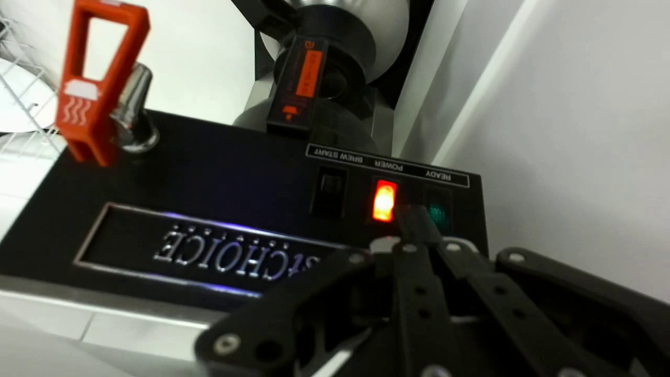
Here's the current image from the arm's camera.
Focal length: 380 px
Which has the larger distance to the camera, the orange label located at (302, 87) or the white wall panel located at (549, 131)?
The white wall panel.
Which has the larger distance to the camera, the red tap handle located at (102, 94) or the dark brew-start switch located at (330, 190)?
The dark brew-start switch.
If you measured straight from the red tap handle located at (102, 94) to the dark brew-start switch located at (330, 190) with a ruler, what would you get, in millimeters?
About 106 millimeters.
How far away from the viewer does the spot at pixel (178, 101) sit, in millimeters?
About 688 millimeters.
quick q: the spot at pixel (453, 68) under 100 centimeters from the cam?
Yep.
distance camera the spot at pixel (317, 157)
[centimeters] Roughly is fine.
About 21 centimeters.
